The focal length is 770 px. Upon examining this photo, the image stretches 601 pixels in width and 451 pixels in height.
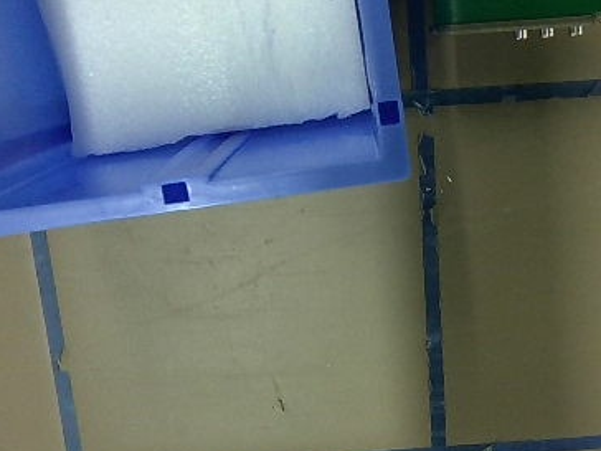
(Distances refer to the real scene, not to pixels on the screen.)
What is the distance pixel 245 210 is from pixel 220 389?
0.397 ft

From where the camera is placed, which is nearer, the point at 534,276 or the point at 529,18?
the point at 529,18

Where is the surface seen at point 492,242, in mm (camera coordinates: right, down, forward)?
(121, 11, 473)

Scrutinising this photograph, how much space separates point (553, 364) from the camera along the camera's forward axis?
49.0cm

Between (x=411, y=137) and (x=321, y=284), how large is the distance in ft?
0.359

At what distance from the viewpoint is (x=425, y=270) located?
0.480 m

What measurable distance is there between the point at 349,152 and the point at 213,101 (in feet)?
0.368

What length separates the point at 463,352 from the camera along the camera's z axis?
0.493m

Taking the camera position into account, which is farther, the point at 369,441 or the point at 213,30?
the point at 369,441

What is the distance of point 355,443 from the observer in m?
0.514

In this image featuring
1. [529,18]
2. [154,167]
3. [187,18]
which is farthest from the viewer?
[187,18]

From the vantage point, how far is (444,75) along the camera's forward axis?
1.472 ft

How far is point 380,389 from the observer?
0.503m

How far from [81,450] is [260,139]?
25.3 cm

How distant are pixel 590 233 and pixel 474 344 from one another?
0.338ft

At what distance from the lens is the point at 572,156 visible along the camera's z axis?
1.494 ft

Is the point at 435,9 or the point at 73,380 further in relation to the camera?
the point at 73,380

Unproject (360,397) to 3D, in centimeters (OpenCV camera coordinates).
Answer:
(4.0, 11.3, 50.5)

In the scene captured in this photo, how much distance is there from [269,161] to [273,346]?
176mm

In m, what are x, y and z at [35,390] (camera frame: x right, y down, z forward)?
(-0.168, 0.106, 0.518)

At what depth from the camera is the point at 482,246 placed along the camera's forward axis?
47.4 centimetres

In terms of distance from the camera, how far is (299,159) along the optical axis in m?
0.354

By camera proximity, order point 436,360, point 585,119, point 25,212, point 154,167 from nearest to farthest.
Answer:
point 25,212, point 154,167, point 585,119, point 436,360
